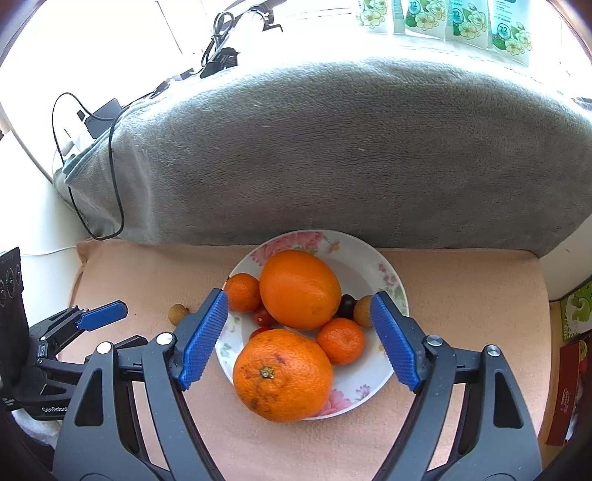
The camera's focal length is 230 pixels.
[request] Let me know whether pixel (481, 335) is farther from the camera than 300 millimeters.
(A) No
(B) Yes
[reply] (A)
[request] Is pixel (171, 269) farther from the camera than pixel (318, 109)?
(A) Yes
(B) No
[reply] (A)
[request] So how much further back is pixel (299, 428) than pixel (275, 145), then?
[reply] 22 millimeters
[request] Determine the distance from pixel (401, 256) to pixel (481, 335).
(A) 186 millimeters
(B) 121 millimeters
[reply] (B)
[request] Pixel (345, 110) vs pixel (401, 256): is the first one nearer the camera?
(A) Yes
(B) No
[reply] (A)
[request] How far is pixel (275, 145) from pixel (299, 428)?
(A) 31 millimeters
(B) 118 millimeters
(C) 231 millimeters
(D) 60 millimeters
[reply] (C)
